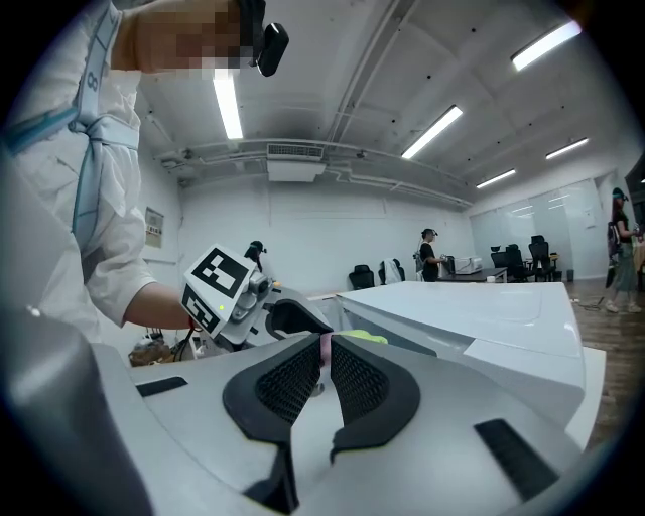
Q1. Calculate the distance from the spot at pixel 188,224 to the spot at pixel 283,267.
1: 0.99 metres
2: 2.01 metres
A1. 2: 2.01 metres

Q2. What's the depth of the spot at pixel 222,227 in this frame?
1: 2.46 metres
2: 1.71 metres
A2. 1: 2.46 metres

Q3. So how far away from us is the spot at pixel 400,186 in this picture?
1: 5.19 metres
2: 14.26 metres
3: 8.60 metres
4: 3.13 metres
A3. 4: 3.13 metres

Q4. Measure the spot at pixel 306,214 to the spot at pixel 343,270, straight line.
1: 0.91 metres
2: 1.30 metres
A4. 2: 1.30 metres

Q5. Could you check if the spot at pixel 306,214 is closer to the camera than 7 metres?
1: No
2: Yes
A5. 2: Yes

